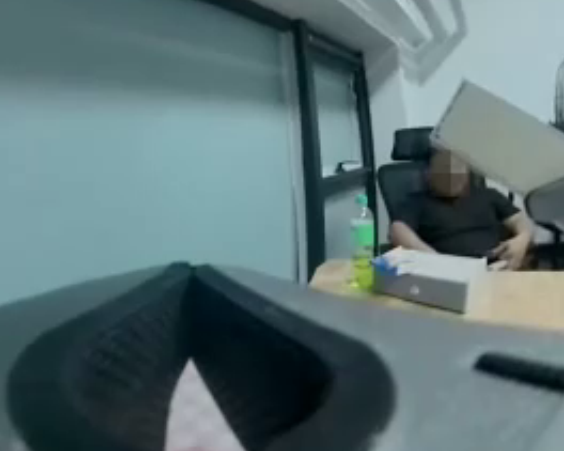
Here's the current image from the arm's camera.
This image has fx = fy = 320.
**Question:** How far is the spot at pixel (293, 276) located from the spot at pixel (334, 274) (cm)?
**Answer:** 70.6

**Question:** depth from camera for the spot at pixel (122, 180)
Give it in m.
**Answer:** 0.854

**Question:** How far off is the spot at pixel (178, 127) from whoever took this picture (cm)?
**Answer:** 99.4

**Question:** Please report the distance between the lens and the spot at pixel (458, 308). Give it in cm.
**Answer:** 72.7

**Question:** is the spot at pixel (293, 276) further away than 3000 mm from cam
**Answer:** No

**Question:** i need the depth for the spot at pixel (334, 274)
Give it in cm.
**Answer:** 101.1

